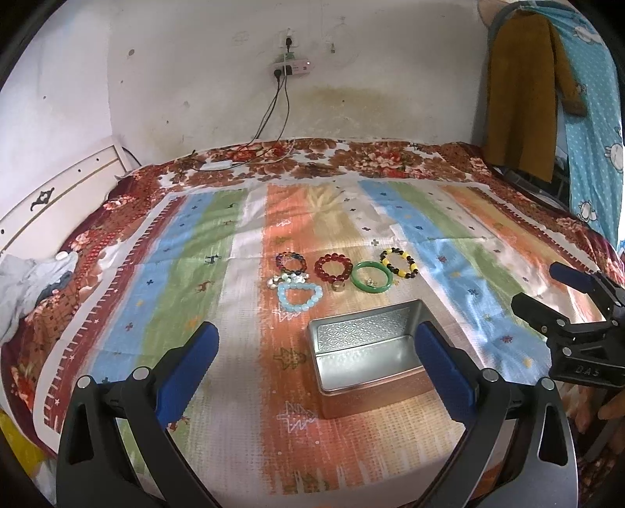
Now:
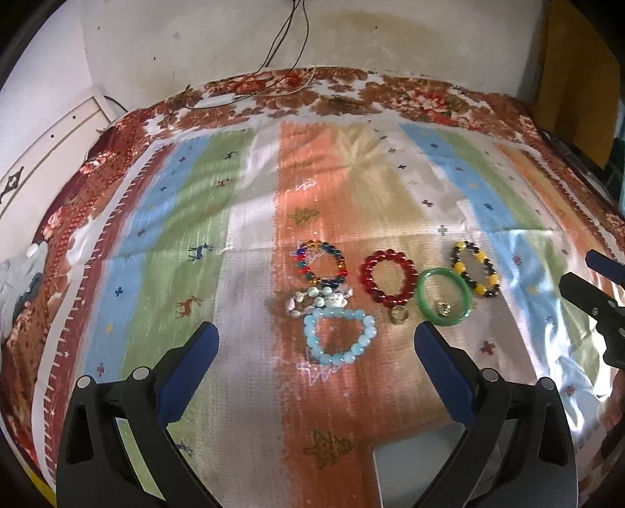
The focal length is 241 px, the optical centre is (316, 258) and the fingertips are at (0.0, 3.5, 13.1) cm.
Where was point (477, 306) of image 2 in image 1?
[399, 283]
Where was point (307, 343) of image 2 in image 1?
[279, 300]
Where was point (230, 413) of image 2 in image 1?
[226, 338]
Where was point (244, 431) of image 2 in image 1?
[234, 347]
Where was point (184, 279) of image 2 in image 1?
[202, 273]
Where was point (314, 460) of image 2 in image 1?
[279, 364]
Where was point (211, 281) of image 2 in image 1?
[220, 273]
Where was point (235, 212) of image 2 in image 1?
[236, 238]
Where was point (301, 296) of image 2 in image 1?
[277, 278]
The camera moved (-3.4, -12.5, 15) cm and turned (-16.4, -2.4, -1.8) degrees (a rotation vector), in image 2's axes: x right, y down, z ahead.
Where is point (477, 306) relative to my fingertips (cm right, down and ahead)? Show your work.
In image 1: (399, 283)
Lens distortion: too large to triangulate
Depth: about 24.1 cm
Right of the camera: about 19.6 cm
Down from the camera: about 5.9 cm
Offset = (right, down, depth) - fingertips = (19.6, 5.9, 24.1) - (0.0, 3.5, 13.1) = (19.6, 2.4, 11.0) cm
Would closing now pinch that exact spot? no
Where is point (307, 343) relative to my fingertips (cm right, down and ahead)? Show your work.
In image 1: (279, 300)
Lens distortion: small
With the camera's turn undone = (279, 300) rotated by (16.4, 2.4, 1.8) degrees = (289, 229)
Disparity in y = 229 - 343 = -114 px
Pixels from centre = 229 - 258 = -29 px
Depth = (focal length * move down - pixels from centre * move ahead) / disparity = (241 * (-12.5) - (-29) * 15) / (-114) = (-3012.5 - (-435)) / (-114) = -2577.5 / (-114) = 22.6 cm
Right of the camera: about -0.9 cm
Down from the camera: about 8.4 cm
Offset = (right, down, depth) - fingertips = (-0.9, 8.4, 22.6) - (0.0, 3.5, 13.1) = (-0.9, 4.9, 9.5) cm
Would closing now pinch that exact spot? no
